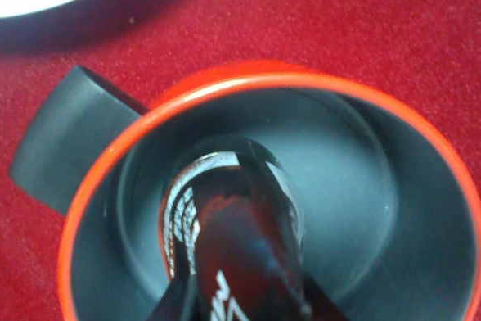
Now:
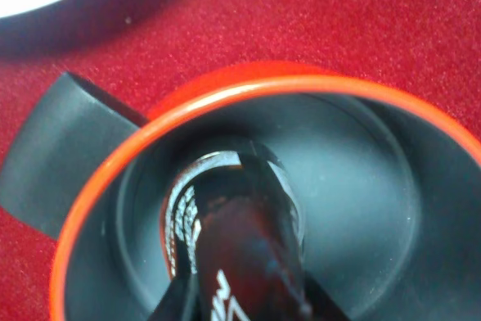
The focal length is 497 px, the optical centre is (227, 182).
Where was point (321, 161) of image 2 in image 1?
[307, 153]
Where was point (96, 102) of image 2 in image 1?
[103, 92]
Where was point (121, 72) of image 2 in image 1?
[124, 67]
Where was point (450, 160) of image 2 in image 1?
[419, 151]
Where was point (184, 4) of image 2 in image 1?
[183, 6]
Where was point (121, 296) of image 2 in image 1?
[120, 274]
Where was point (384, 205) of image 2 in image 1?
[363, 195]
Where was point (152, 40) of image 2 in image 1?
[153, 38]
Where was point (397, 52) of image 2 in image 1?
[376, 54]
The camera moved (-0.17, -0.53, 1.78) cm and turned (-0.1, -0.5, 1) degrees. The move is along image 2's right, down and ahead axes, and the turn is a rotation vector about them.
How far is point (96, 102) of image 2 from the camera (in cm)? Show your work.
Same point in image 1: (103, 92)
Lens distortion: small
Corrected for the turn = (103, 92) rotated by (0.1, 0.5, -1) degrees = (106, 93)
Parallax in x = 106 - 96 = 10 px
Pixels from centre = 106 - 227 = -121 px
Depth = (focal length * move right - pixels from centre * move ahead) / parallax = (497 * (-0.17) - (-121) * 1.78) / 10 = (-84.49 - (-215.38)) / 10 = 130.89 / 10 = 13.1 cm
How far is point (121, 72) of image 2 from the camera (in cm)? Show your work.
Same point in image 1: (124, 67)
Lens distortion: small
Corrected for the turn = (124, 67) rotated by (0.1, 0.5, -1) degrees = (126, 68)
Parallax in x = 126 - 121 = 5 px, too small to triangulate
Depth: about 19.3 cm
